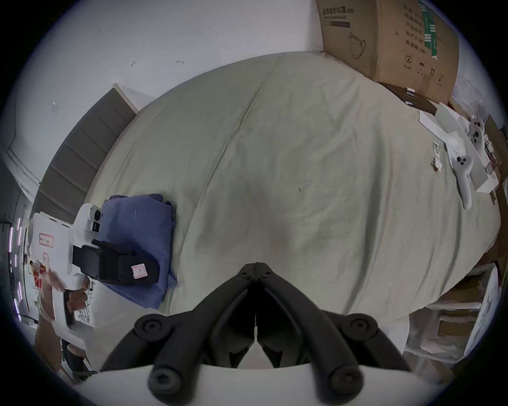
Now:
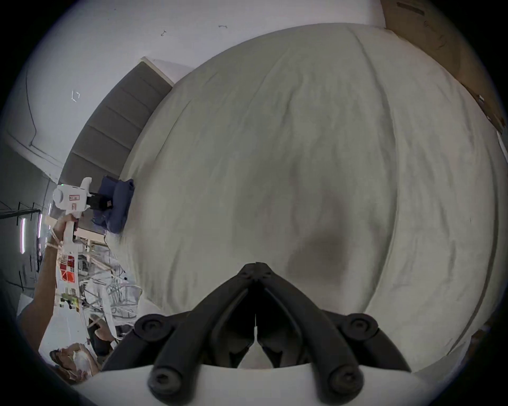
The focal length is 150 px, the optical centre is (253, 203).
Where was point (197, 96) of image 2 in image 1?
[146, 130]
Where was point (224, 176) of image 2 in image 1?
[144, 185]
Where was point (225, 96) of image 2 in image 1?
[159, 133]
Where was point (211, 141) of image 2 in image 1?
[143, 165]
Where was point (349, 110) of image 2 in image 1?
[210, 137]
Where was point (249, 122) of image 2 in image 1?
[162, 153]
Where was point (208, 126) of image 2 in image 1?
[144, 155]
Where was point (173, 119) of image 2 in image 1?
[129, 147]
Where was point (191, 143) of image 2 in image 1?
[134, 167]
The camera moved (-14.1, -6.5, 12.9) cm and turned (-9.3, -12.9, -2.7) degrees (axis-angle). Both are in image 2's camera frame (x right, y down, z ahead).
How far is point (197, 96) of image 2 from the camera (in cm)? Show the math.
Same point in image 1: (146, 130)
Lens distortion: too large to triangulate
Depth by eye ≈ 36.9 cm
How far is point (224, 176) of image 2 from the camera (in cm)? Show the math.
Same point in image 1: (144, 185)
Lens distortion: too large to triangulate
Depth by eye ≈ 19.5 cm
